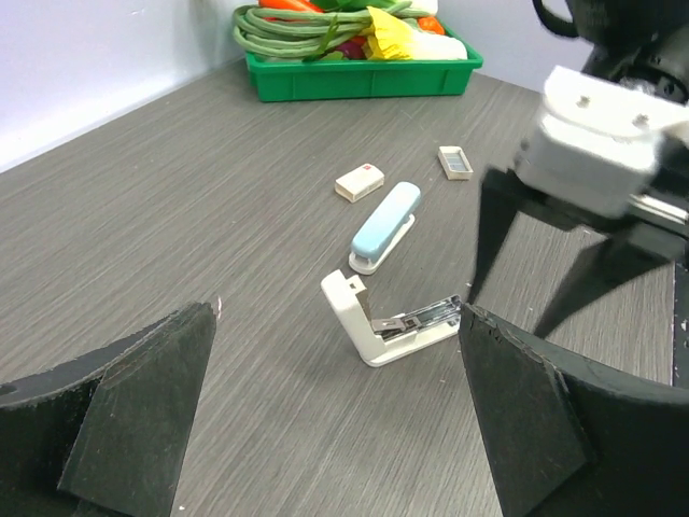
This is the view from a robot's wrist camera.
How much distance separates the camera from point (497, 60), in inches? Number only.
31.0

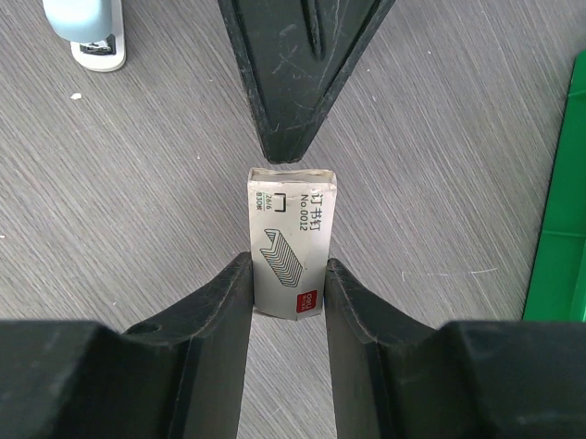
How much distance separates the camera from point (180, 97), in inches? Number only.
9.5

